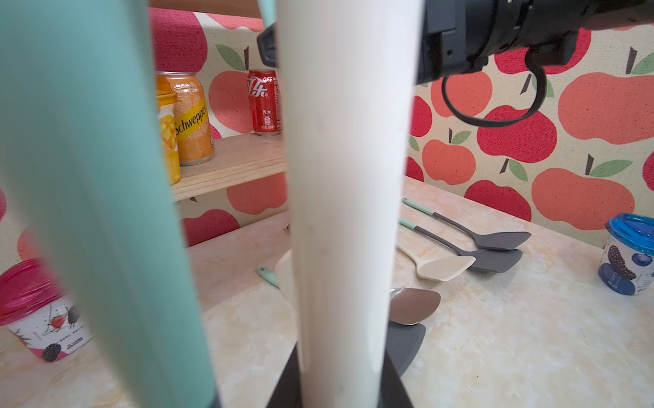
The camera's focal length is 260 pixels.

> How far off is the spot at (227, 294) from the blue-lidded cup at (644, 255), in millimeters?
689 mm
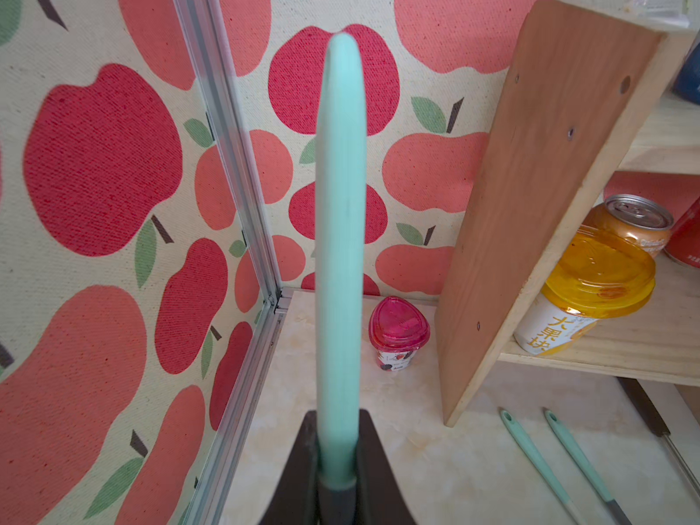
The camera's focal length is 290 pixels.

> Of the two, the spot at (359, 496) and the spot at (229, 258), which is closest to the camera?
The spot at (359, 496)
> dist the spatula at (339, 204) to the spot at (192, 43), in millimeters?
435 mm
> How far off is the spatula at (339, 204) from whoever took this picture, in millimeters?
62 mm
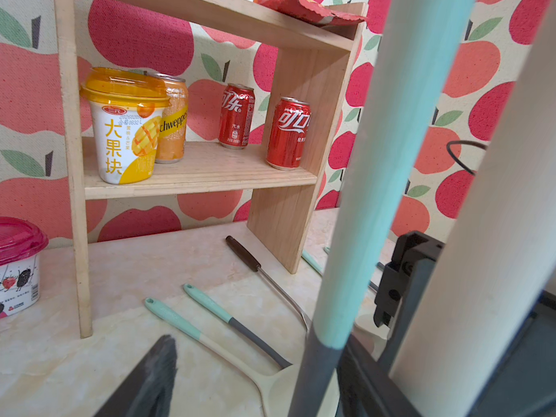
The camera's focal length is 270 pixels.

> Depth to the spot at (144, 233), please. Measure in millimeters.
632 mm
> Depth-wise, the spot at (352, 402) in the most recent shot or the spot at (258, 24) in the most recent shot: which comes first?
The spot at (352, 402) in the most recent shot
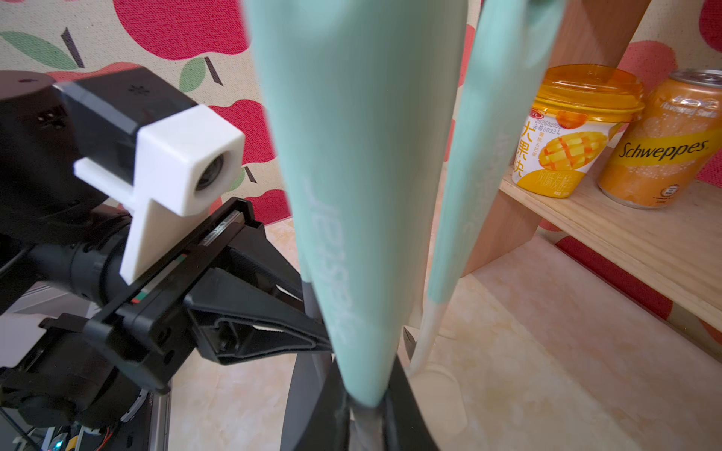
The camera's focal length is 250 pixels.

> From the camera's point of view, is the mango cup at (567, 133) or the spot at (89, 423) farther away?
The spot at (89, 423)
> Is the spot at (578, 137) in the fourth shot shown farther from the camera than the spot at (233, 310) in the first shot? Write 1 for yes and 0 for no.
0
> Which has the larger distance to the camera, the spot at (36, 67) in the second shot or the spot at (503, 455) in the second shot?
The spot at (503, 455) in the second shot
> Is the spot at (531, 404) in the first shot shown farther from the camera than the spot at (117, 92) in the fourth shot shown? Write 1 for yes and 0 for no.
1
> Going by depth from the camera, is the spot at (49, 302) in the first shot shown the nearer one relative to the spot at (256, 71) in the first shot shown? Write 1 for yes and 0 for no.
1
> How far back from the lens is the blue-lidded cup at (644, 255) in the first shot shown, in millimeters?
401 mm
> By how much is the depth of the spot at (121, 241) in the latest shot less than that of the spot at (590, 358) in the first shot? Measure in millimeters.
208 mm
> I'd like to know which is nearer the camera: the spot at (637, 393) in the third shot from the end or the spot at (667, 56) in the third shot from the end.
The spot at (667, 56) in the third shot from the end
